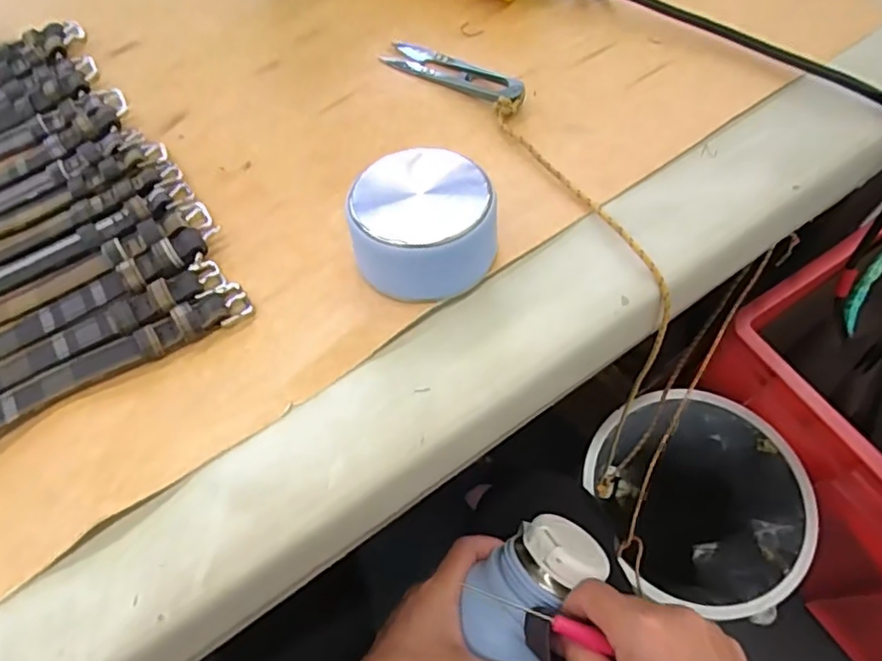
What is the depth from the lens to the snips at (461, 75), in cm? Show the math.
Edge pixels: (393, 51), (524, 96)
Physical size across the line of sight: about 8.6 cm
Size in pixels = sqrt((524 - 393)^2 + (96 - 51)^2) = 139 px
Focal length: about 600 px
Distance = focal length * physical size / size in pixels = 600 * 8.6 / 139 = 37.1 cm
